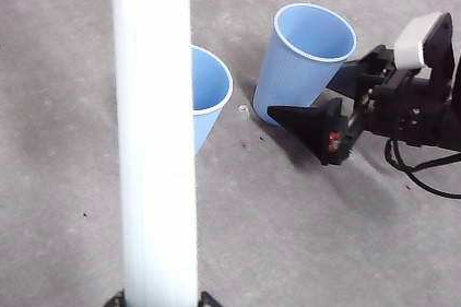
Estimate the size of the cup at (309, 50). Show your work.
True size ≈ 9.7 cm
Endpoints: (295, 104), (321, 6)
Apparent size = √((321 - 295)² + (104 - 6)²) = 101 px
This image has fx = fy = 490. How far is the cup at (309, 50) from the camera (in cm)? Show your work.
Depth = focal length × true size / apparent size = 490 × 9.7 / 101 = 47.1 cm
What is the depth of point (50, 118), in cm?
50.7
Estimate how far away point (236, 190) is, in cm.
49.7
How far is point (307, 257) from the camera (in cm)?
47.0
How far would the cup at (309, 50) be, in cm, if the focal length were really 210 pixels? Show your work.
Depth = focal length × true size / apparent size = 210 × 9.7 / 101 = 20.2 cm
